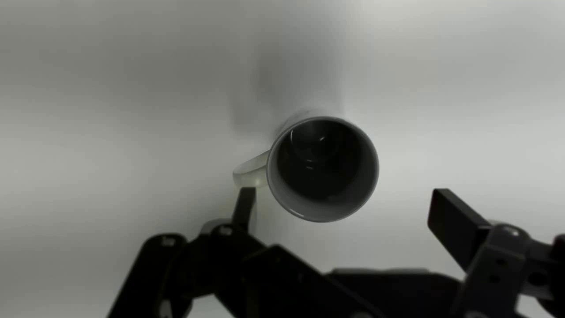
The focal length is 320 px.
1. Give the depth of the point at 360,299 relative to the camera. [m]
Around 0.075 m
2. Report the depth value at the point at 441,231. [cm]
Around 14.9 cm
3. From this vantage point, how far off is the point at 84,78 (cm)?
Around 36.0 cm
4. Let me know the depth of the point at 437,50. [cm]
Around 33.6 cm
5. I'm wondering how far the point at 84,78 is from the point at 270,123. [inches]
Around 8.3 in
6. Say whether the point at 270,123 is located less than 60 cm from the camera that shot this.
Yes
